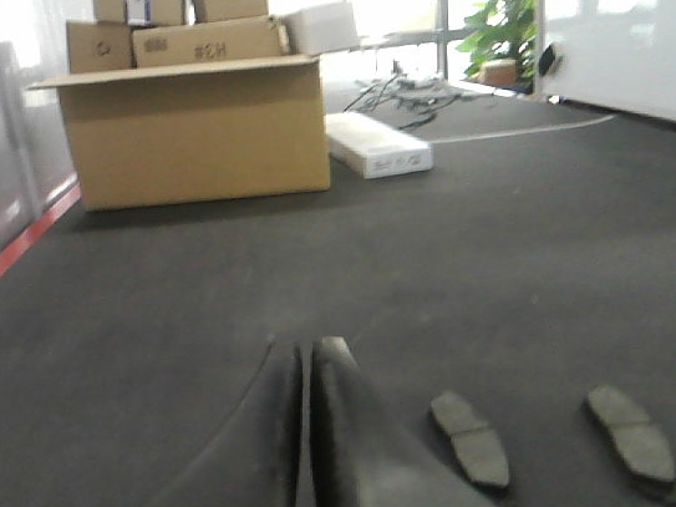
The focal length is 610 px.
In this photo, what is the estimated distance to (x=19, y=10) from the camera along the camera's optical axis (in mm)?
1237

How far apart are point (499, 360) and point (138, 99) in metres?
0.779

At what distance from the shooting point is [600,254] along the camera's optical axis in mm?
761

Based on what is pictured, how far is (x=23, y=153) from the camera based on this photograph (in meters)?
1.149

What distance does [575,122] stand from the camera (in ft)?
5.021

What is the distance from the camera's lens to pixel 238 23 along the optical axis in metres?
1.044

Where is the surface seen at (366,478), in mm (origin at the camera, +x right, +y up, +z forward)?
(3, -27, 76)

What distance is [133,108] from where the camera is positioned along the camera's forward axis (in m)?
1.048

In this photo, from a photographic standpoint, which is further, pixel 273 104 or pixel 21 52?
pixel 21 52

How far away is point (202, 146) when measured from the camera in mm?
1082

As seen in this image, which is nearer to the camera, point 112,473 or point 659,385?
point 112,473

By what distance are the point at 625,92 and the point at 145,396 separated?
146.1 cm

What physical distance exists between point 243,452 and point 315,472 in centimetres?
2.1

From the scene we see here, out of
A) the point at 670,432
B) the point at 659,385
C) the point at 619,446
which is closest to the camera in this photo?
the point at 619,446

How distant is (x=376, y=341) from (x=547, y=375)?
0.505ft

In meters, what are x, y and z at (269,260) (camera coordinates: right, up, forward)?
(-0.092, -0.010, 0.818)

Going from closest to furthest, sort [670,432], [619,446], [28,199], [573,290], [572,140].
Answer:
[619,446] < [670,432] < [573,290] < [28,199] < [572,140]

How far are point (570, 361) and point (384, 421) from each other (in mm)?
499

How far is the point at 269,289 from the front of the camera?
2.405 feet

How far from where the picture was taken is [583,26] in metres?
1.738

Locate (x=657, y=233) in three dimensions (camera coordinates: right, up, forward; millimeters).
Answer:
(405, 26, 810)

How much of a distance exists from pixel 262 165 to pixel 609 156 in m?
0.661

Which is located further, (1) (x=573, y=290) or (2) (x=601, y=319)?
(1) (x=573, y=290)
